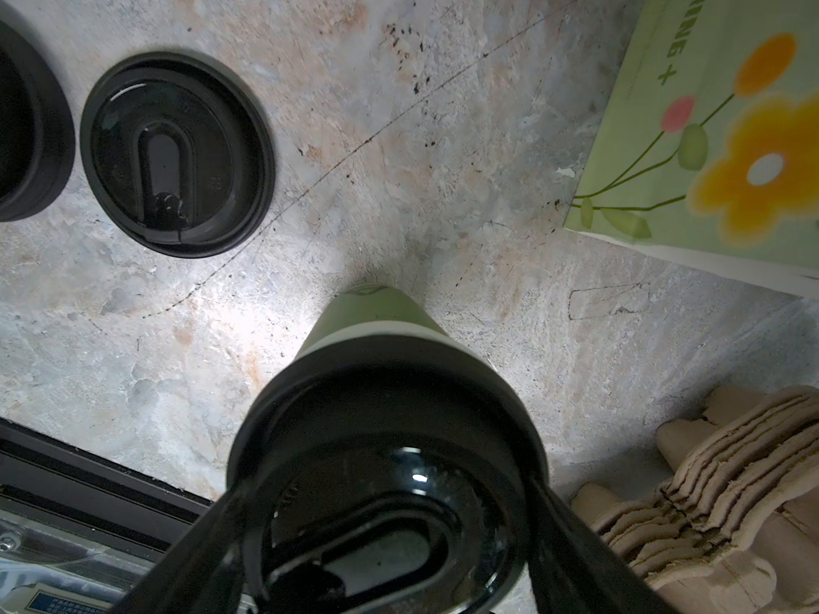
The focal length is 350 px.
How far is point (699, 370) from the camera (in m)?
0.241
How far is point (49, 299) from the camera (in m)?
0.189
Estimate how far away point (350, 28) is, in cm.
16.9
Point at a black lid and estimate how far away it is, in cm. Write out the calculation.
Position in the image: (179, 165)
Edge pixels: (90, 183), (265, 125)
Apparent size = √((265 - 90)² + (183 - 125)²) = 184 px
Real size ≈ 8.3 cm
Distance from the camera = focal length · real size / apparent size = 350 · 8.3 / 184 = 15.8 cm
